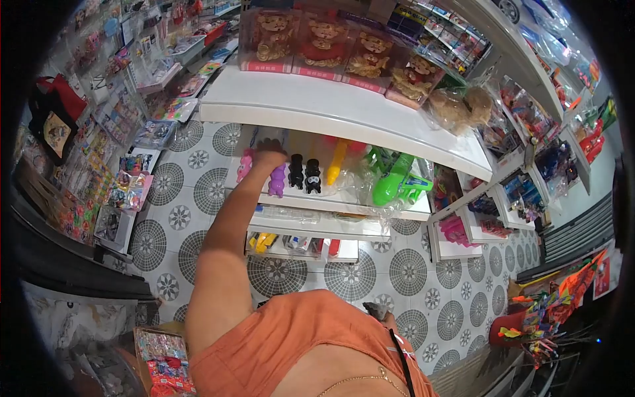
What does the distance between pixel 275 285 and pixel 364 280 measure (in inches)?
23.72

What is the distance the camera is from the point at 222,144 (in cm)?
148.2

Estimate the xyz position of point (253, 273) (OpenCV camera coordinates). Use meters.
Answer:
(-0.418, 0.452, 1.164)

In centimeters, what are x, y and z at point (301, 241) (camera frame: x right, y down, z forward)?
(-9.4, 20.0, 99.7)

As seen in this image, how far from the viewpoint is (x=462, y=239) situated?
1.438m

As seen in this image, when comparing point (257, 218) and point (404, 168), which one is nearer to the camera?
point (404, 168)

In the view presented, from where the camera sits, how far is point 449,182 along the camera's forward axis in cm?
165.5

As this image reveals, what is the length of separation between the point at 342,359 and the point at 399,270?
140.9 centimetres

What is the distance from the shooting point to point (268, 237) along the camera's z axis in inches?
41.50

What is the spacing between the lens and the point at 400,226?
1552mm

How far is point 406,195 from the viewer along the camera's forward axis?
59.9cm

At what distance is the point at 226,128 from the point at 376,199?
1.591 metres

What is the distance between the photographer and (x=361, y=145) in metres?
0.669

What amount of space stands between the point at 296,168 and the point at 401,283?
4.106 feet

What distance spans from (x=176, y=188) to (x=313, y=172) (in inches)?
49.28

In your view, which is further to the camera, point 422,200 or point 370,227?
point 370,227

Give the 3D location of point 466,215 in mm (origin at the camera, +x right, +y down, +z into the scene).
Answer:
(1058, 103, 1185)

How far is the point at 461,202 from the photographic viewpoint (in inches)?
49.85

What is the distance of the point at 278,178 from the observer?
0.547 metres

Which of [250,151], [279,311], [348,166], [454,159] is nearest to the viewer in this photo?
[279,311]

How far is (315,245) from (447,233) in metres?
1.137

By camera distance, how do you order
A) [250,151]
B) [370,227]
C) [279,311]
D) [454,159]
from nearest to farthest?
1. [279,311]
2. [454,159]
3. [250,151]
4. [370,227]
